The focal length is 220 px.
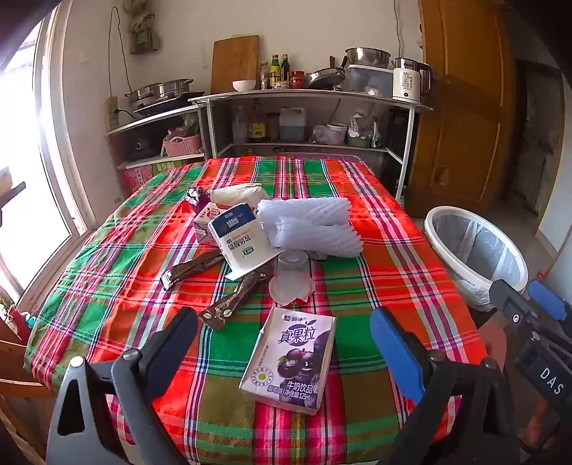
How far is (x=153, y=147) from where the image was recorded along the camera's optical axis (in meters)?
1.079

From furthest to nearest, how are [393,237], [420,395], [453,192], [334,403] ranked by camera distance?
[453,192] > [393,237] > [334,403] > [420,395]

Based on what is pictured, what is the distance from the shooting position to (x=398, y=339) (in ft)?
0.255

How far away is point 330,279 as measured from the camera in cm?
23.1

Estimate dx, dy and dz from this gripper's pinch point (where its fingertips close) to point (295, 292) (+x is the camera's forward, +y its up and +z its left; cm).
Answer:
(8.3, -1.1, -1.3)

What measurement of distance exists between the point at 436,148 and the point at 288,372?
1.386 metres

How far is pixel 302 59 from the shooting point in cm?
100.1

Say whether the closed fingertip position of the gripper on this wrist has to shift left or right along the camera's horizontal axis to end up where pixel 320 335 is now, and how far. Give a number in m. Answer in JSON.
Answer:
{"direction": "right", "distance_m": 0.026}

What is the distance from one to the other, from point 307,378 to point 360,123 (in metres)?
1.310

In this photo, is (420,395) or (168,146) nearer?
(420,395)

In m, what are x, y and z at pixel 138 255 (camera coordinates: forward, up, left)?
(0.264, -0.014, 0.205)

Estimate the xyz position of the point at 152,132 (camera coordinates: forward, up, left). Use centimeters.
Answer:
(104.2, 69.7, 80.1)

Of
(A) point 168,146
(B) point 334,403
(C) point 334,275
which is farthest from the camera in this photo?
(A) point 168,146

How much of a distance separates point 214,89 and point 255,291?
1.430m

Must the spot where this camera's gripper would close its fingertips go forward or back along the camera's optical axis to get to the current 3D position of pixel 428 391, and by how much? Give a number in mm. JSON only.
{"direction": "back", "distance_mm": 83}

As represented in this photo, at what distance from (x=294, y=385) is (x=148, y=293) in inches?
7.56

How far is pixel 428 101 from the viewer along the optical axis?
80.2 centimetres

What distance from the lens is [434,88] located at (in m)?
0.736

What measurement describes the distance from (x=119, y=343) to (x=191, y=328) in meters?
0.146

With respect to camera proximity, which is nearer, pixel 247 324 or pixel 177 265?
pixel 247 324

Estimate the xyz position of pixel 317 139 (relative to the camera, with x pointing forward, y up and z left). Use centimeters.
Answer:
(119.5, 63.4, -20.7)

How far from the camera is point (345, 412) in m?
0.122

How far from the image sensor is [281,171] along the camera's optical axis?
480 mm

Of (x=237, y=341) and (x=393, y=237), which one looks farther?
(x=393, y=237)

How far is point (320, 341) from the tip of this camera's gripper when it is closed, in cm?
4.0

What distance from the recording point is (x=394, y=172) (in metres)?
1.153

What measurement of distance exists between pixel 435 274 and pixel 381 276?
8.1 centimetres
